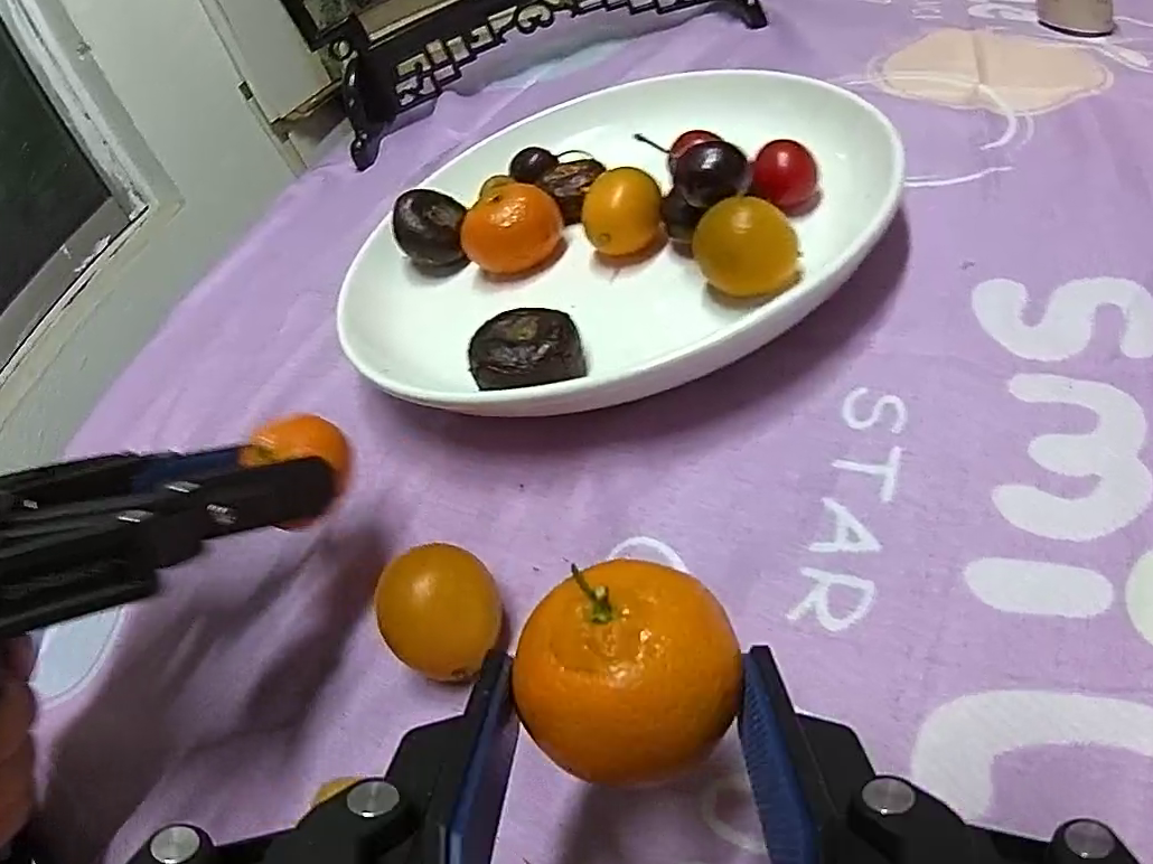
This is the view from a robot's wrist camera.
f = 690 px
- If you scatter-plot the objects' pixel coordinates on matplotlib's default y-up axes without inverting them, which of the stemmed mandarin seen at column 627, row 670 or the smaller mandarin seen at column 305, row 441 is plotted higher?
= the stemmed mandarin
- Along the image's horizontal, which way should someone push the smaller mandarin seen at column 305, row 441 to move it toward the stemmed mandarin seen at column 627, row 670, right or left?
= right
- If this image were rotated 180 degrees, on which side of the smaller mandarin seen at column 305, row 441 would the stemmed mandarin seen at column 627, row 670 be, right or left?
= left
